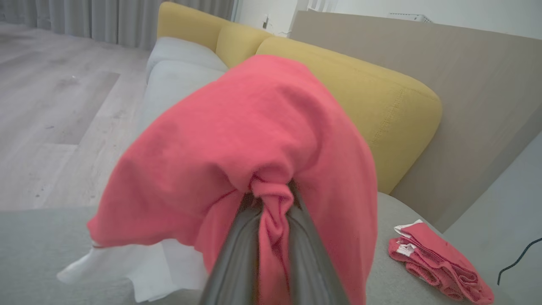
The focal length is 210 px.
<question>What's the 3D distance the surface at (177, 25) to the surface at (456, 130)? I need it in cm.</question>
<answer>258.9 centimetres</answer>
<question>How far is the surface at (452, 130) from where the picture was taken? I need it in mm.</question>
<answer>675 millimetres</answer>
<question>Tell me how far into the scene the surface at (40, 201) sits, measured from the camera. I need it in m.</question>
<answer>0.624 metres</answer>
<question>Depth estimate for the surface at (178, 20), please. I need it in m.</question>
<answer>2.143 metres</answer>
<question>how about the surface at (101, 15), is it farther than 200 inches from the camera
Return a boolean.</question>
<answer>false</answer>
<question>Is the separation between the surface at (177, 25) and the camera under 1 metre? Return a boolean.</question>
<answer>false</answer>
